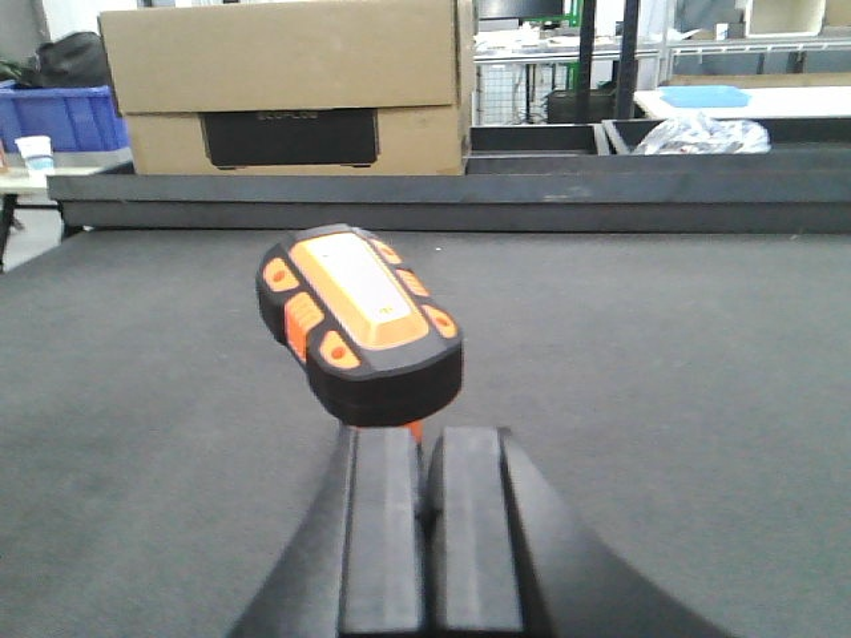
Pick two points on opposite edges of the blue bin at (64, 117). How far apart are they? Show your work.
Actual size ≈ 16.0 cm
Edges: (64, 88), (64, 150)
Size in the image = 150 - 88 = 62 px
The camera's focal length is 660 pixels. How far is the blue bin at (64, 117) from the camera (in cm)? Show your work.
Distance from the camera = focal length * actual size / size in the image = 660 * 16.0 / 62 = 170.3 cm
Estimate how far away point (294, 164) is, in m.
0.946
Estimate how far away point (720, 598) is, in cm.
34.5
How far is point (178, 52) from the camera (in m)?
0.889
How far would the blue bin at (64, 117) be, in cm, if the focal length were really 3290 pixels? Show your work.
Distance from the camera = focal length * actual size / size in the image = 3290 * 16.0 / 62 = 849.0 cm
